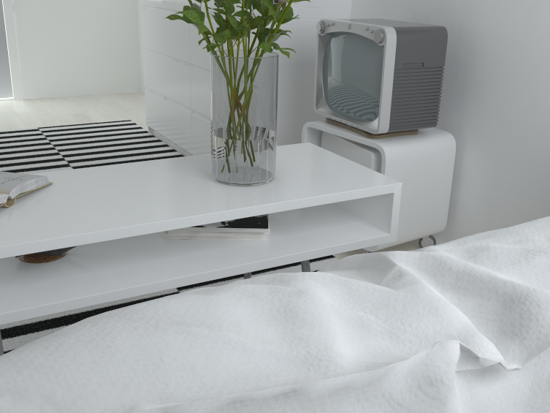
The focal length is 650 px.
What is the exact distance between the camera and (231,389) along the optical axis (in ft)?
0.73

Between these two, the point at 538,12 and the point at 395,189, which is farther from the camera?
the point at 538,12

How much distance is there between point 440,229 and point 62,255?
1458 millimetres

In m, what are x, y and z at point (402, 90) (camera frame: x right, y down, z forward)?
(0.42, -0.38, 2.15)

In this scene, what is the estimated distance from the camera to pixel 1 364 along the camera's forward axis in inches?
7.8

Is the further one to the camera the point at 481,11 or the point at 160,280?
the point at 481,11

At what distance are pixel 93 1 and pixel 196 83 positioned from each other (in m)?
2.37

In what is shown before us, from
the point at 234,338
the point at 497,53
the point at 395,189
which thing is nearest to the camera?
the point at 234,338

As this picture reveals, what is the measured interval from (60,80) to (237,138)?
4.21 meters

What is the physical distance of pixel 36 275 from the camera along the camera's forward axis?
1403 millimetres

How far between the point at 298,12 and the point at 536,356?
258cm

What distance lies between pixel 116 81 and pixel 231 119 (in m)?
4.29

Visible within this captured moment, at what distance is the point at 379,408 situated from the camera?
0.26 meters

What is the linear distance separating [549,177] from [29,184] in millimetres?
1544

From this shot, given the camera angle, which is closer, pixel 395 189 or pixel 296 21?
pixel 395 189

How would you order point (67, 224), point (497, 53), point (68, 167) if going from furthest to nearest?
point (68, 167) → point (497, 53) → point (67, 224)

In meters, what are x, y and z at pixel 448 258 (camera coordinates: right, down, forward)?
(0.09, 0.03, 0.35)

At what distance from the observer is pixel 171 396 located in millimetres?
209

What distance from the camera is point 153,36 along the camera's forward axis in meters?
3.86

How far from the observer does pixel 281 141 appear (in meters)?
2.88

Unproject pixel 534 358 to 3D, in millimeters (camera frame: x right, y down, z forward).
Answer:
(123, 72, 306)

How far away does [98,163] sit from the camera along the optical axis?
3.54 m

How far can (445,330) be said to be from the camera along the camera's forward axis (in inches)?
12.1
